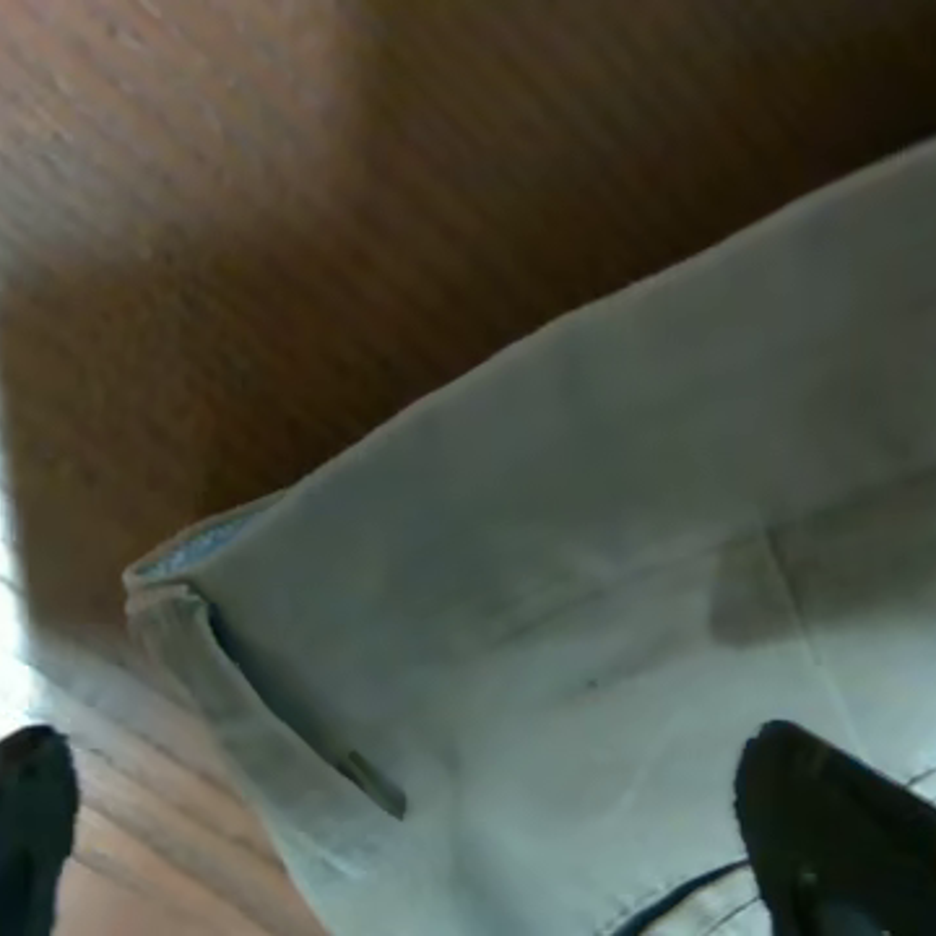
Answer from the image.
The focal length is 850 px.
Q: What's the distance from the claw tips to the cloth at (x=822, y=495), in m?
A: It's 0.09 m.
